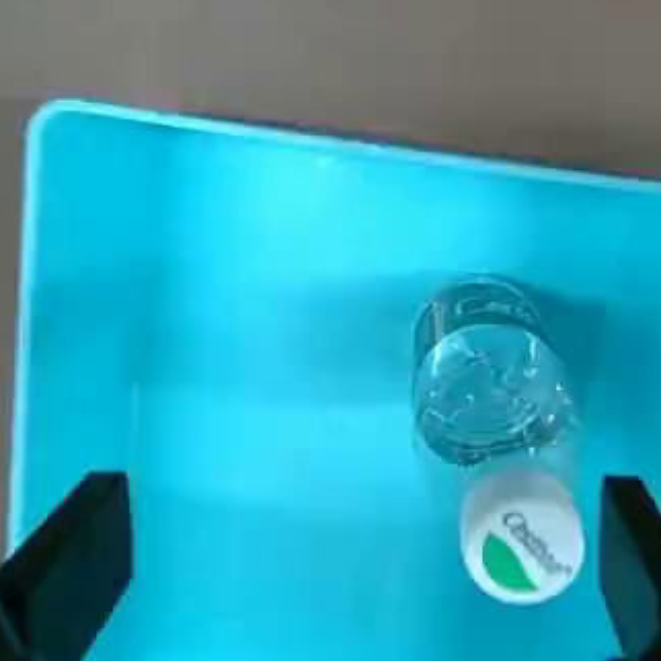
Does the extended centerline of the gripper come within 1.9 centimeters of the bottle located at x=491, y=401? No.
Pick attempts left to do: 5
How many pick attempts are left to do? There are 5 pick attempts left to do.
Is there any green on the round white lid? Yes, a green patch.
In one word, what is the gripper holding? Nothing
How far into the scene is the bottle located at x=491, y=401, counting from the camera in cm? 27.5 centimeters.
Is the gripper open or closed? It is open.
